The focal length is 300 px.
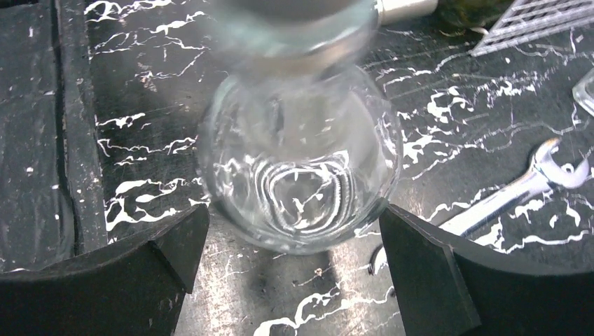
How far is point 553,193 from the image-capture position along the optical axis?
27.3 cm

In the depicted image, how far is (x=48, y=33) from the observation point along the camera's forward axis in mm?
309

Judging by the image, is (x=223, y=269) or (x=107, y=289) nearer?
(x=107, y=289)

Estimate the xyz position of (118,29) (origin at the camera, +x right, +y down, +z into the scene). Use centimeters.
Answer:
(-18.5, -14.6, 31.0)

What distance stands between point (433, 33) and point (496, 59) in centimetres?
7.0

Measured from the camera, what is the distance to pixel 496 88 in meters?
0.303

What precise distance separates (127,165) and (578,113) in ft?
1.423

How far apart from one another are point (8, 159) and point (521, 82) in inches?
19.49

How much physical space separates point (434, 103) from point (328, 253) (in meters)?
0.177

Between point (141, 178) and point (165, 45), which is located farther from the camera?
point (165, 45)

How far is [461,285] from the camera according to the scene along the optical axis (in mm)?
77

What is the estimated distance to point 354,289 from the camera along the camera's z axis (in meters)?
0.246

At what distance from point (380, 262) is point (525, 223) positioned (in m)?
0.136

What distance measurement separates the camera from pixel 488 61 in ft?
1.022

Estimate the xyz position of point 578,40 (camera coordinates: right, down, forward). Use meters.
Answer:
(0.301, -0.140, 0.323)

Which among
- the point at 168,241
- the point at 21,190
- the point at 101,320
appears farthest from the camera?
the point at 21,190

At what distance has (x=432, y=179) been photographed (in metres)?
0.274

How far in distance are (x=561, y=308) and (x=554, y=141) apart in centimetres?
30.8

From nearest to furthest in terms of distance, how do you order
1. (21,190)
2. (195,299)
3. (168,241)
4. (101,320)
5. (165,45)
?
1. (101,320)
2. (168,241)
3. (195,299)
4. (21,190)
5. (165,45)

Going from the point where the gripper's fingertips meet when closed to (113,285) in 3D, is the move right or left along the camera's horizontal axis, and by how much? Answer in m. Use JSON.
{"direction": "left", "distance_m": 0.042}

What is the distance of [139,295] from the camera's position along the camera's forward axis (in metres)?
0.084

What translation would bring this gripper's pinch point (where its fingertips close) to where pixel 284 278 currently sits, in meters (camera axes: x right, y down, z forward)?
(-0.009, 0.068, 0.097)

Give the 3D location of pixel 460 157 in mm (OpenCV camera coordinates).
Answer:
(152, -13, 281)

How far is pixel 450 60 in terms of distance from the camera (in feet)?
1.018

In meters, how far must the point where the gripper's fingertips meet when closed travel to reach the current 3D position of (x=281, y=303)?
0.127

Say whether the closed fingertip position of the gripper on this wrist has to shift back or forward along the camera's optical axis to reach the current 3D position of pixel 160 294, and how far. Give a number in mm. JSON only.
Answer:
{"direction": "back", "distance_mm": 53}

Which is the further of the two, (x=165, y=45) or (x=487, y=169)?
(x=165, y=45)
